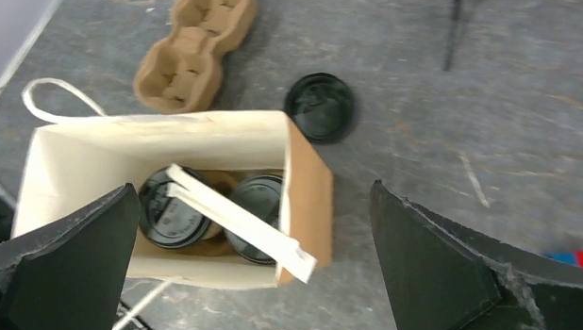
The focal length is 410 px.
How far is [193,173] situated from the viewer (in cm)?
43.1

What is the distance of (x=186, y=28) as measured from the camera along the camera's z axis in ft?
1.765

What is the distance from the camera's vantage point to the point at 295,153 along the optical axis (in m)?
0.292

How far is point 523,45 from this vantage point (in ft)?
1.688

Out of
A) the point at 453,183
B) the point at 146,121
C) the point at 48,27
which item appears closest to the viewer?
the point at 146,121

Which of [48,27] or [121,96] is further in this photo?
[48,27]

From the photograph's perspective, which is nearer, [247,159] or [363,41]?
[247,159]

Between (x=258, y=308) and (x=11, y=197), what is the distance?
454mm

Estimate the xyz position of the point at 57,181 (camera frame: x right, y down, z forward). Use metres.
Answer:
(-0.201, 0.014, 0.334)

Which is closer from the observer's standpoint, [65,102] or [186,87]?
[186,87]

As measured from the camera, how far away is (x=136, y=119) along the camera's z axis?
31.3 cm

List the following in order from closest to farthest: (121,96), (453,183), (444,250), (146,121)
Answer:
(444,250), (146,121), (453,183), (121,96)

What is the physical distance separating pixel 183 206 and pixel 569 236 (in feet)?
1.370

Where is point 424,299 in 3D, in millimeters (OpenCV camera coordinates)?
(33, 33, 106)

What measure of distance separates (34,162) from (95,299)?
26.8cm

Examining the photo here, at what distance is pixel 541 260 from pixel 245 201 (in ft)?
1.094

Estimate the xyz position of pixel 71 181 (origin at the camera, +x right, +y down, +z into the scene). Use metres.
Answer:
(-0.196, 0.015, 0.347)

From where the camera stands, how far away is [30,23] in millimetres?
730

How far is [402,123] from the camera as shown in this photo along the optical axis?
528 mm

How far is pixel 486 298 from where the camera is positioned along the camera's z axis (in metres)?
0.079

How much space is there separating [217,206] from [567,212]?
390 mm

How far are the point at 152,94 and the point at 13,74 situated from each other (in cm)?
34.2

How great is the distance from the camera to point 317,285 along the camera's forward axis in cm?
51.4
